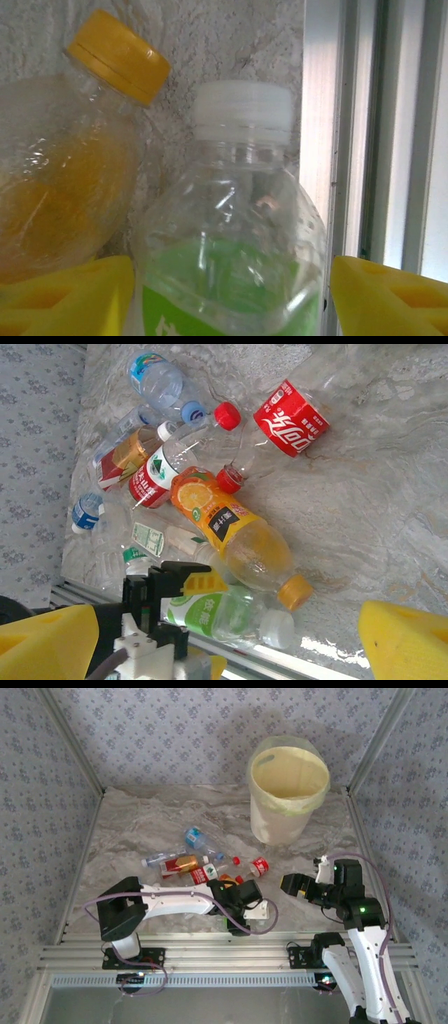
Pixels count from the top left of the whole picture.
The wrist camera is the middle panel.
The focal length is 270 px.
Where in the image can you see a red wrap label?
[291,417]

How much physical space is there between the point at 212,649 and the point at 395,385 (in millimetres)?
351

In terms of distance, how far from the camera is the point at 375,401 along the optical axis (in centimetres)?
25.1

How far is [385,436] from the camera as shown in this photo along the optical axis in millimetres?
242

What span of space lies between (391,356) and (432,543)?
17.0 centimetres

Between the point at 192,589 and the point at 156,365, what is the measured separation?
0.336 meters

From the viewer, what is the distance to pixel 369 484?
0.246 meters

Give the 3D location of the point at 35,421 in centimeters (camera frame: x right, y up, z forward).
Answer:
(-51.8, 24.8, 73.8)

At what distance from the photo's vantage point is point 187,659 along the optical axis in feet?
0.540

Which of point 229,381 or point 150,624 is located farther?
point 229,381

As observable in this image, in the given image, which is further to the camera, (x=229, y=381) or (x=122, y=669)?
(x=229, y=381)

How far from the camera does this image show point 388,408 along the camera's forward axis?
0.797 feet

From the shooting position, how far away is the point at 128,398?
1.896 ft

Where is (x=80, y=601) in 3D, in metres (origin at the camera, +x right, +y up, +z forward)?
(-0.330, -0.204, 0.621)

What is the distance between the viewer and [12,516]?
694 millimetres

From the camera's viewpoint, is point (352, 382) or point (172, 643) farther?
point (352, 382)

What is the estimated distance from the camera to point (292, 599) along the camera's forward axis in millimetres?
234
